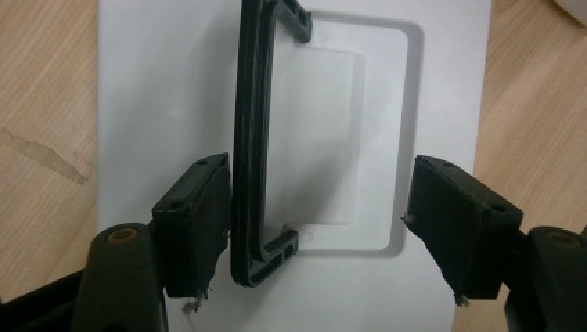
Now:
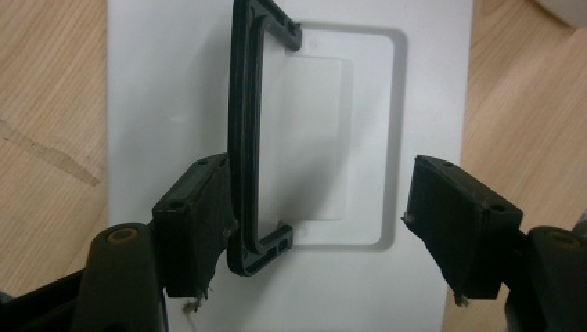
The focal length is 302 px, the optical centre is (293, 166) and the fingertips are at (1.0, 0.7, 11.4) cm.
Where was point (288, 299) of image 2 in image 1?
[292, 307]
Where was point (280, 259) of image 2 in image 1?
[285, 266]
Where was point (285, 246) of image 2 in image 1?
[291, 252]
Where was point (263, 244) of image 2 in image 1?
[269, 250]
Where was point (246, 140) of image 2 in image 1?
[254, 138]
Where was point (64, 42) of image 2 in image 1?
[50, 25]
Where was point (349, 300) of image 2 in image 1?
[356, 309]
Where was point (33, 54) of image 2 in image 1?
[15, 38]
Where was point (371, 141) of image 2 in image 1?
[382, 142]
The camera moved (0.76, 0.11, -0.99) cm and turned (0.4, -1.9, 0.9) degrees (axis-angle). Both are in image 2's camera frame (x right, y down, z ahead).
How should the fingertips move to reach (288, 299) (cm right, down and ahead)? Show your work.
In image 1: (292, 307)
Lens distortion: small
Corrected for the turn = (292, 307) rotated by (-0.4, 1.9, -0.9) degrees = (304, 310)
Shift in x = 304 − 288 = 16 px
Pixels from centre = 304 − 293 = 11 px
Depth = (focal length × move right − pixels from centre × move ahead) ÷ shift = (302 × 0.76 − 11 × (-0.99)) ÷ 16 = (229.52 − (-10.89)) ÷ 16 = 240.41 ÷ 16 = 15.0 cm
Right of the camera = (x − centre x) × depth ÷ focal length = (288 − 293) × 15.0 ÷ 302 = -0.2 cm
Down from the camera = (y − centre y) × depth ÷ focal length = (299 − 166) × 15.0 ÷ 302 = 6.6 cm
Offset = (right, down, depth) − fingertips = (-0.2, 6.6, 15.0) − (1.0, 0.7, 11.4) = (-1.2, 5.9, 3.6) cm
Would the fingertips close on that exact spot? no
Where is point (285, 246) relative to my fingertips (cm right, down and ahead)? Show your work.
In image 1: (291, 252)
Lens distortion: small
Corrected for the turn = (291, 252) rotated by (-0.4, 1.9, -0.9) degrees = (302, 254)
Shift in x = 302 − 285 = 17 px
Pixels from centre = 302 − 293 = 9 px
Depth = (focal length × move right − pixels from centre × move ahead) ÷ shift = (302 × 0.76 − 9 × (-0.99)) ÷ 17 = (229.52 − (-8.91)) ÷ 17 = 238.43 ÷ 17 = 14.0 cm
Right of the camera = (x − centre x) × depth ÷ focal length = (285 − 293) × 14.0 ÷ 302 = -0.4 cm
Down from the camera = (y − centre y) × depth ÷ focal length = (246 − 166) × 14.0 ÷ 302 = 3.7 cm
Offset = (right, down, depth) − fingertips = (-0.4, 3.7, 14.0) − (1.0, 0.7, 11.4) = (-1.4, 3.0, 2.6) cm
Would the fingertips close on that exact spot? no
